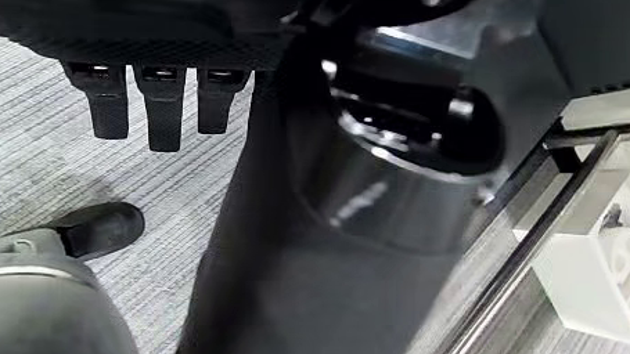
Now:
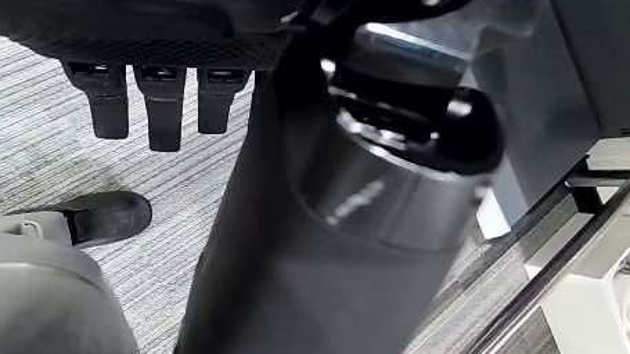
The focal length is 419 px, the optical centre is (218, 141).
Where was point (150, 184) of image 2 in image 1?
[139, 192]
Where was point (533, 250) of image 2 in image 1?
[520, 215]
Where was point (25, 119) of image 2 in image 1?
[7, 142]
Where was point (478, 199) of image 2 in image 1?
on the gripper
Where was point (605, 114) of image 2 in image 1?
[574, 76]
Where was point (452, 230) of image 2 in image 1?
on the gripper
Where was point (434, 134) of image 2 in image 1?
on the gripper
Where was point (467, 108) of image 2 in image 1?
on the gripper
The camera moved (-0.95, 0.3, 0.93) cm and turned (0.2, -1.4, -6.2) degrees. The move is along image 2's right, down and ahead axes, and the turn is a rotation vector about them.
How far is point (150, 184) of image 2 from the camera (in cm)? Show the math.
Match in image 1: (139, 192)
Lens distortion: small
With the camera's turn undone = (139, 192) rotated by (-0.2, 1.4, 6.2) degrees = (144, 185)
Parallax in x = 144 − 150 = -6 px, too small to triangulate
Depth by eye ≈ 61.4 cm
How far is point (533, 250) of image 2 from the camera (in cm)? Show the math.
Match in image 1: (520, 215)
Lens distortion: small
With the camera's turn undone = (520, 215) rotated by (-0.2, 1.4, 6.2) degrees = (526, 251)
Parallax in x = 526 − 533 = -7 px, too small to triangulate
Depth by eye ≈ 87.8 cm
